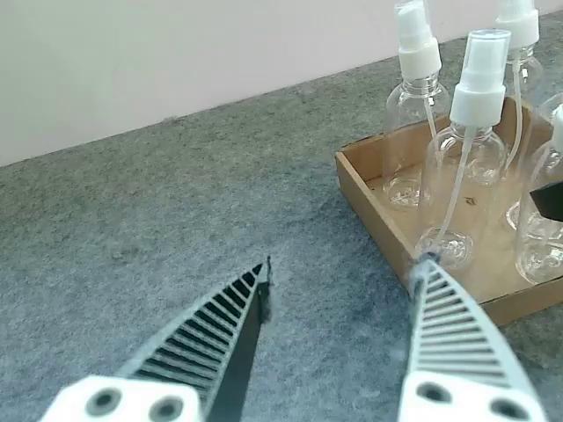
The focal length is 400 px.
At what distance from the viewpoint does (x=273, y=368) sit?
23.8cm

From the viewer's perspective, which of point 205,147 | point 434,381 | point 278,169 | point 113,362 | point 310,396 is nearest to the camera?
point 434,381

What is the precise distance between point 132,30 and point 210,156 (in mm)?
150

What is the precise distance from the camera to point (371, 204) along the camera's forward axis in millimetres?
262

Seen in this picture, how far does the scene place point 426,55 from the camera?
22.7 centimetres

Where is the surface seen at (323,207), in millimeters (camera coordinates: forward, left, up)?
(325, -34, 3)

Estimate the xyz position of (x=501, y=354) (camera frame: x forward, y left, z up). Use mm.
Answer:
(83, -46, -30)

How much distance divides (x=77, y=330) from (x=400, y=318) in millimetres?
221

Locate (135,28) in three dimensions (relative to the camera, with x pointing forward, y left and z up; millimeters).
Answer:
(401, 147, 183)

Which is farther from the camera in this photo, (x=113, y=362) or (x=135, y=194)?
(x=135, y=194)

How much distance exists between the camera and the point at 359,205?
291mm

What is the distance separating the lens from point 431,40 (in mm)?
227

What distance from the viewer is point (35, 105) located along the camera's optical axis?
16.70 inches

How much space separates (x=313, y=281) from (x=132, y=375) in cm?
20.2

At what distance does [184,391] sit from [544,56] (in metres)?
0.502

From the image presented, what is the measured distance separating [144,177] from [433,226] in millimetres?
276

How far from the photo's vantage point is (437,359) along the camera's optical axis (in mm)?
83

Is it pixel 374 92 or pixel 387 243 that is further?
pixel 374 92

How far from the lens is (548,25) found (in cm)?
47.1

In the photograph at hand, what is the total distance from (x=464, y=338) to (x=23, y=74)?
466 mm

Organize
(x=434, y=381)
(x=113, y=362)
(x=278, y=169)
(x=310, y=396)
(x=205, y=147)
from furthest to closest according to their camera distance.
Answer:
1. (x=205, y=147)
2. (x=278, y=169)
3. (x=113, y=362)
4. (x=310, y=396)
5. (x=434, y=381)

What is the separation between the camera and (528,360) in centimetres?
21.9

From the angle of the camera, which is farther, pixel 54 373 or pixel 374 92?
pixel 374 92
